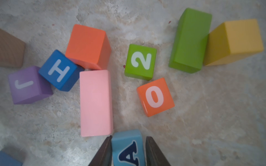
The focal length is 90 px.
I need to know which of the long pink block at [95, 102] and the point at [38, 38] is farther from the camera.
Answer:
The point at [38, 38].
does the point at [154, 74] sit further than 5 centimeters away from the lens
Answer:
Yes.
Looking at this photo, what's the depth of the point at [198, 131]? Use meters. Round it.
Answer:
0.11 meters.
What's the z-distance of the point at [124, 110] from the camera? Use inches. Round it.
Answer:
4 inches.
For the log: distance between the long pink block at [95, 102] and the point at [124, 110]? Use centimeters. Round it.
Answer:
3 centimeters.
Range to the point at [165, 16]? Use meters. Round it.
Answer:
0.12 meters.
